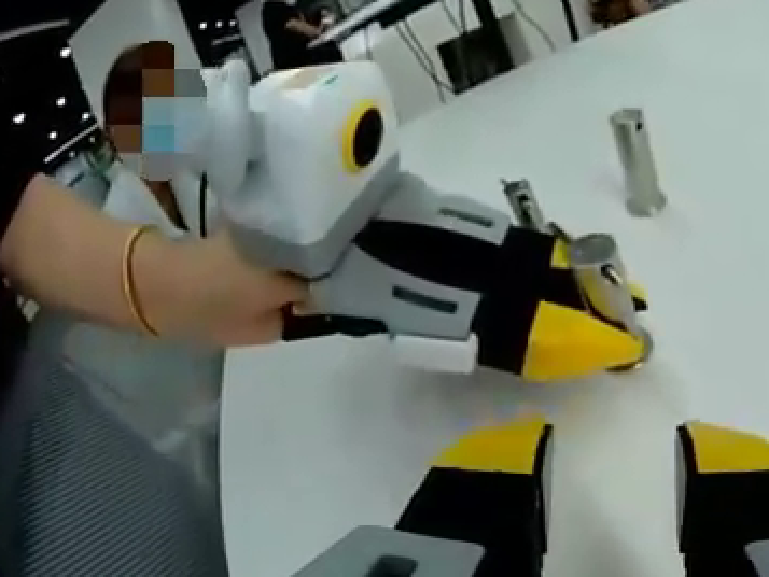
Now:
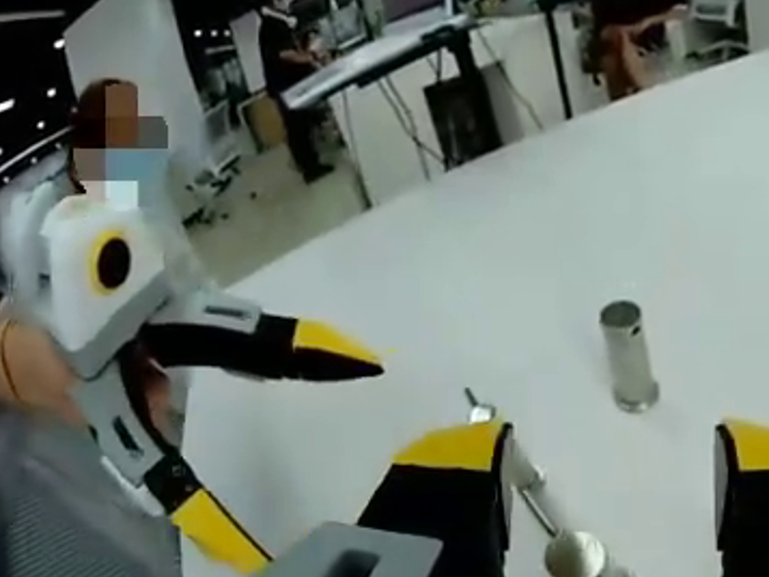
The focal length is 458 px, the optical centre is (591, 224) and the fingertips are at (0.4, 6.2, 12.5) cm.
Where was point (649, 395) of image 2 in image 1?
[657, 201]
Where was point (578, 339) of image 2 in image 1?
[596, 178]
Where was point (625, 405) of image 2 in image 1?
[636, 212]
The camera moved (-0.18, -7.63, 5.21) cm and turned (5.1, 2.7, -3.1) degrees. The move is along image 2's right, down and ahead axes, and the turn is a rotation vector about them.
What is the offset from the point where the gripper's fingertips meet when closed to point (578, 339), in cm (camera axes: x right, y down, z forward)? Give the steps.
Match in image 1: (596, 178)
Lens distortion: small
Corrected for the turn = (596, 178) rotated by (-5.1, -2.7, 3.1) degrees = (576, 219)
Disparity in y = 219 - 339 = -120 px
Pixels from centre = 219 - 224 = -5 px
Depth = (focal length * move down - pixels from centre * move ahead) / disparity = (458 * (-7.63) - (-5) * 5.21) / (-120) = (-3494.54 - (-26.05)) / (-120) = -3468.49 / (-120) = 28.9 cm
Right of the camera ≈ -0.8 cm
Down from the camera ≈ 7.4 cm
From the fingertips = (right, down, depth) - fingertips = (-0.8, 7.4, 28.9) - (0.4, 6.2, 12.5) = (-1.2, 1.2, 16.4) cm
Between the fingers? no
